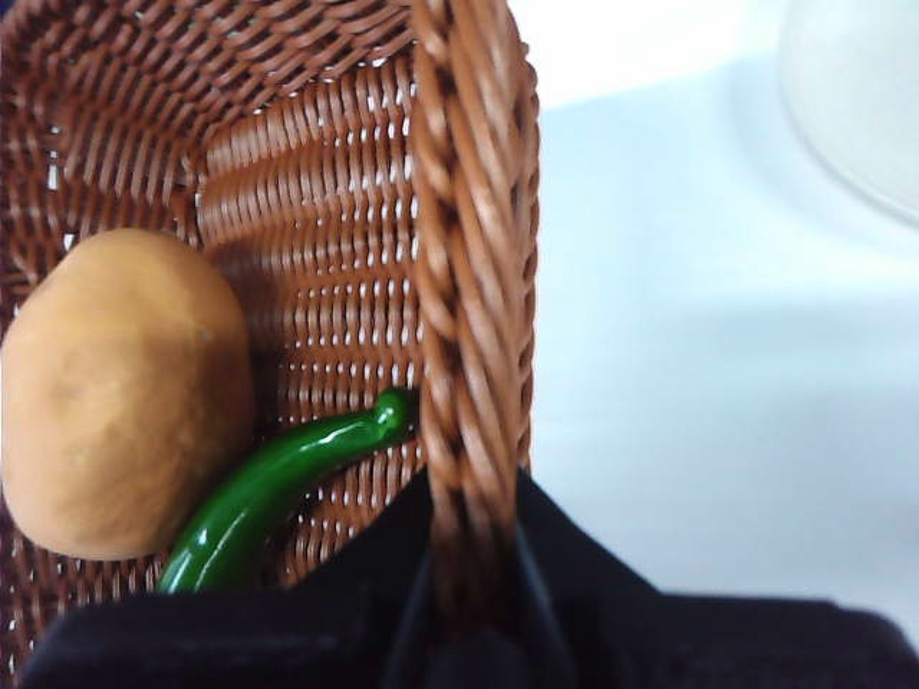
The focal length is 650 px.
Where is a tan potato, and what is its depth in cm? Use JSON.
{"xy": [125, 352], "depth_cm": 17.7}
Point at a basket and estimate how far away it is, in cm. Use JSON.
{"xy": [339, 147], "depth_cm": 20.3}
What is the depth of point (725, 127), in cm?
30.8
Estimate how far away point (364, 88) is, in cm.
19.8
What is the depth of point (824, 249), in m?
0.269
